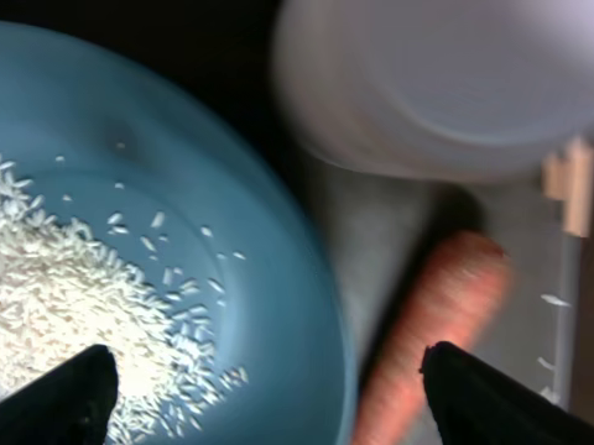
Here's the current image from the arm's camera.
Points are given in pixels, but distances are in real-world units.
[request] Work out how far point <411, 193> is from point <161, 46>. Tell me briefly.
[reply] Close to 4.1 inches.
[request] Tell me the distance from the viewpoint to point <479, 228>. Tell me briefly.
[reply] 6.3 inches, roughly.
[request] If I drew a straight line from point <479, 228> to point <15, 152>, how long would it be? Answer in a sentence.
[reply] I get 7.1 inches.
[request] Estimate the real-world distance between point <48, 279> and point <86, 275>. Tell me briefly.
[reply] Straight line: 0.6 inches.
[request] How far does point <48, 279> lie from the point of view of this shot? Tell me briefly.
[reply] Approximately 5.9 inches.
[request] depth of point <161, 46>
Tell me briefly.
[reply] Estimated at 5.4 inches.
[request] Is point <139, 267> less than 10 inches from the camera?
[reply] Yes.
